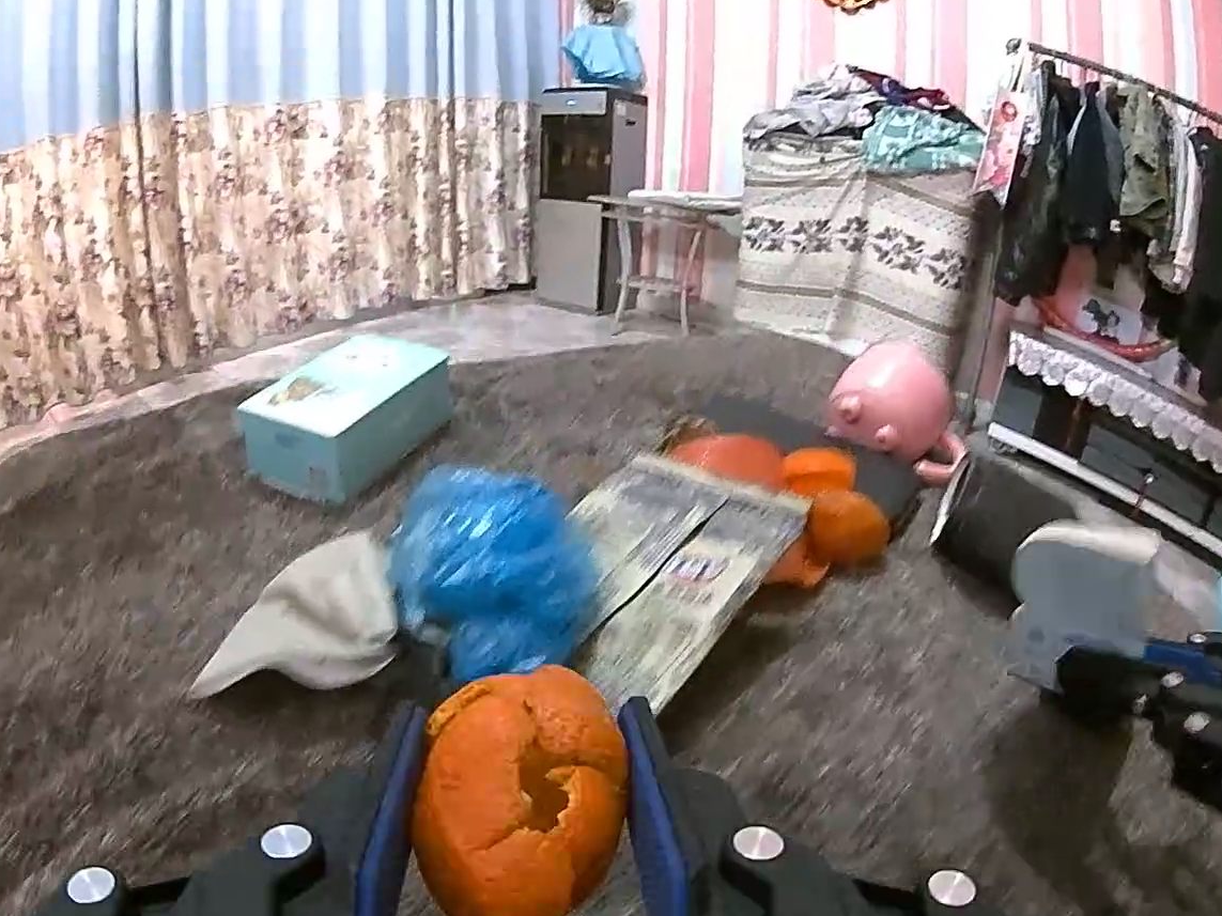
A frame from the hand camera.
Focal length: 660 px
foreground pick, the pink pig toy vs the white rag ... the white rag
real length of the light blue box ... 13.1 cm
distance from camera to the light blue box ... 32.6 cm
